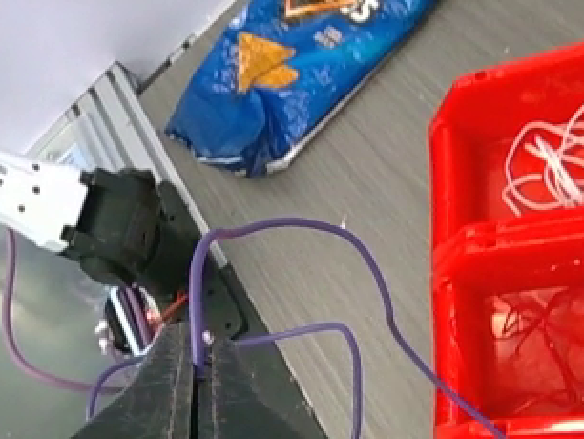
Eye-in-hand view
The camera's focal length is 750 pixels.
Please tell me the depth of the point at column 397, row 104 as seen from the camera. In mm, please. Around 643 mm
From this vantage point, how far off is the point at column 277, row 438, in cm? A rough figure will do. Around 9 cm
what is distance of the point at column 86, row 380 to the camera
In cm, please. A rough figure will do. Around 72 cm
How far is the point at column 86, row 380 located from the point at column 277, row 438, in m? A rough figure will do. Around 0.67 m
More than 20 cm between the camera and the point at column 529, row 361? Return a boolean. True
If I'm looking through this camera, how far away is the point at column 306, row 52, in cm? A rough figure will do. Around 69 cm
